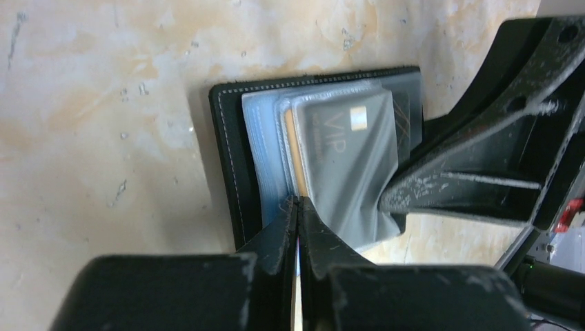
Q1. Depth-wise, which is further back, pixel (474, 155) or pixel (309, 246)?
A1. pixel (474, 155)

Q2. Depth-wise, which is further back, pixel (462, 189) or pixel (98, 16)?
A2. pixel (462, 189)

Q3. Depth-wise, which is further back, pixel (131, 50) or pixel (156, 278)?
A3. pixel (131, 50)

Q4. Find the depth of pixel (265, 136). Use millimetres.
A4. 135

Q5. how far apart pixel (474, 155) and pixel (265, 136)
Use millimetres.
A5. 107

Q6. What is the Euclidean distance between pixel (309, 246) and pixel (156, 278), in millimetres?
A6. 58

